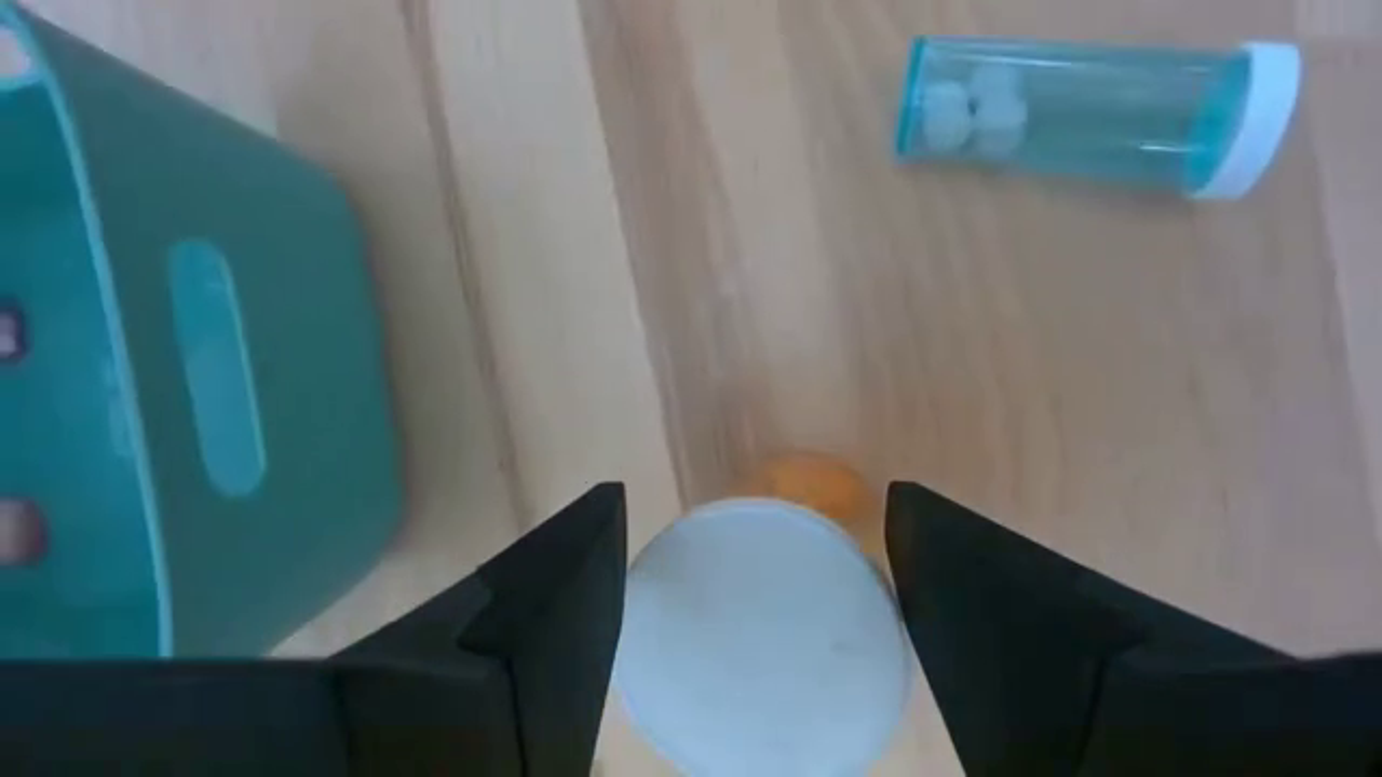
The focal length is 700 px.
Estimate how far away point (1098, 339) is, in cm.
14.7
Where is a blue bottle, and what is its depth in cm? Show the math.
Pixel: (1119, 115)
Opposite edges: (1097, 180), (1099, 47)
Apparent size = √((1099 − 1097)² + (180 − 47)²) = 133 px
True size ≈ 2.4 cm
Depth = focal length × true size / apparent size = 700 × 2.4 / 133 = 12.6 cm
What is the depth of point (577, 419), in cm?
17.9
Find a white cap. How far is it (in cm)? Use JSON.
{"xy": [1275, 57], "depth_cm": 11.5}
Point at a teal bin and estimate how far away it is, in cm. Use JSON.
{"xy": [199, 456], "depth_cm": 12.3}
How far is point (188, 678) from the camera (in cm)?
3.5
